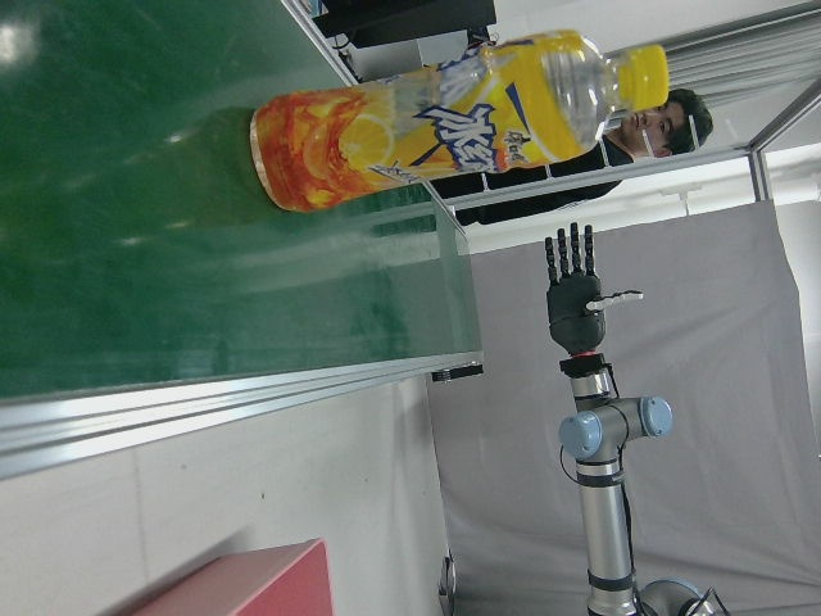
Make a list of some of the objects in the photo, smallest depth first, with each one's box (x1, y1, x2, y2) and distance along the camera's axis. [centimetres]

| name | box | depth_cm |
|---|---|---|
| yellow iced tea bottle | [250, 31, 668, 212] | 28.0 |
| red box | [136, 539, 334, 616] | 52.0 |
| gray curtain | [428, 203, 821, 616] | 142.7 |
| gray curtain | [661, 3, 821, 108] | 238.2 |

